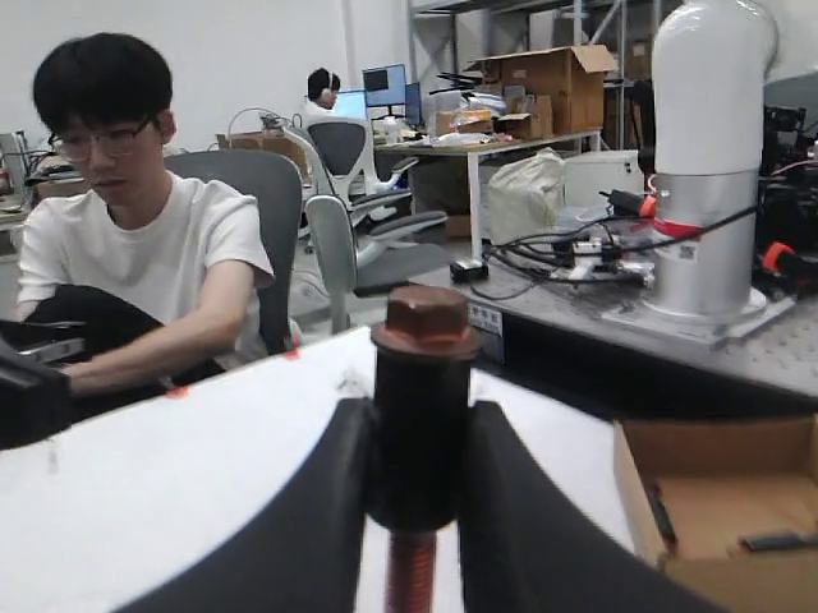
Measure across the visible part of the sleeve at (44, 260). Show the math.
Real size ≈ 14.2 cm
Opposite edges: (42, 299), (48, 207)
Size in pixels = √((48 − 42)² + (299 − 207)²) = 92 px
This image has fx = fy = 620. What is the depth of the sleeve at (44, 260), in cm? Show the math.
Distance = focal length × real size ÷ size in pixels = 620 × 14.2 ÷ 92 = 95.7 cm
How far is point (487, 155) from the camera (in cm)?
335.7
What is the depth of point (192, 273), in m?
0.968
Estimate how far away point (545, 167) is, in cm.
311.2
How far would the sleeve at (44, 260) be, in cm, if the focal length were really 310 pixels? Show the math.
Distance = focal length × real size ÷ size in pixels = 310 × 14.2 ÷ 92 = 47.8 cm
